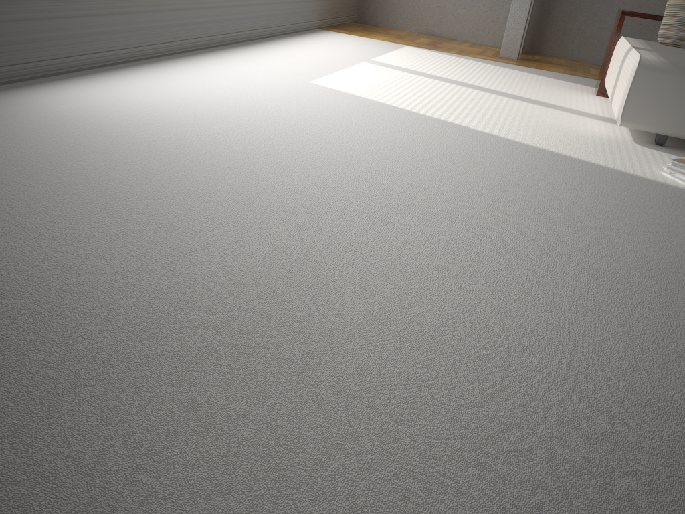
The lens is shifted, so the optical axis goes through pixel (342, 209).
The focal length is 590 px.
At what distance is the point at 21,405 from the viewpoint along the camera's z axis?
112 cm

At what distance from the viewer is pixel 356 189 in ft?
7.76

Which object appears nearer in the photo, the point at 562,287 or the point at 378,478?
the point at 378,478

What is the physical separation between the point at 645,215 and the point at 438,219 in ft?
3.28

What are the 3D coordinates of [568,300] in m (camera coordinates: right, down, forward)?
(0.68, 0.27, 1.77)

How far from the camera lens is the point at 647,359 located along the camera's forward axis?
1.53 meters

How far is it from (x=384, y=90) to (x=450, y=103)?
0.47m

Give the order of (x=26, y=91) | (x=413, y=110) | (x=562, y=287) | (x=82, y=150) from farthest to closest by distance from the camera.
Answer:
(x=413, y=110)
(x=26, y=91)
(x=82, y=150)
(x=562, y=287)

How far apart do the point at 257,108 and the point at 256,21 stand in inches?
96.8

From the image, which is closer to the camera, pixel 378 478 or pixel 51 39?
pixel 378 478

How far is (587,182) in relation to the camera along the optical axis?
9.34ft

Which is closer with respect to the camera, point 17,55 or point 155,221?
point 155,221

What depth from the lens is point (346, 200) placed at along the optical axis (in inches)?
88.5

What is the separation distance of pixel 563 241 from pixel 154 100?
2206 millimetres

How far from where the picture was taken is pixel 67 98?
299 cm

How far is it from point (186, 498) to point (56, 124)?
2.09 m

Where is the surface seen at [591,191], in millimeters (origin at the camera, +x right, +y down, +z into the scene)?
(1153, -86, 2737)

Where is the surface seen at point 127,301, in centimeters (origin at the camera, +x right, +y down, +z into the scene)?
(-53, 23, 147)

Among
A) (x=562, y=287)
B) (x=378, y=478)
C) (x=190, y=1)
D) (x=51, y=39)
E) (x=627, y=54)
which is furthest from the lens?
(x=190, y=1)

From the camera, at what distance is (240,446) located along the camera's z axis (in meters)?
1.10

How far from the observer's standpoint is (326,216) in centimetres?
209

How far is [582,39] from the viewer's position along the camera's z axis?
719cm

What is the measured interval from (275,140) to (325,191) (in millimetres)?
613
